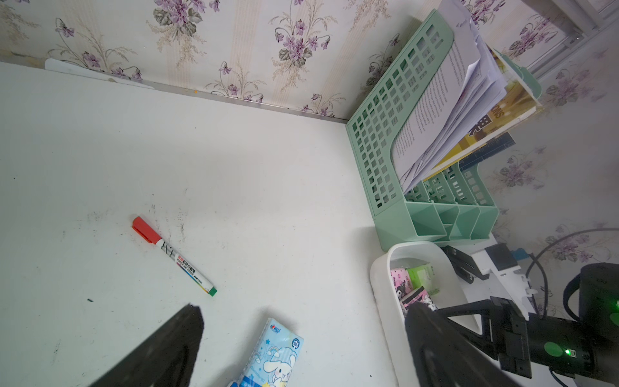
How far off are the gripper fingertips from the blue packet at x=267, y=371? No need to be exact.
9 inches
How far off are the gripper fingertips from the white storage box at x=411, y=254? No need to be exact.
16 inches
How far off are the gripper fingertips from the marker at x=149, y=234? No need to be exact.
11 inches
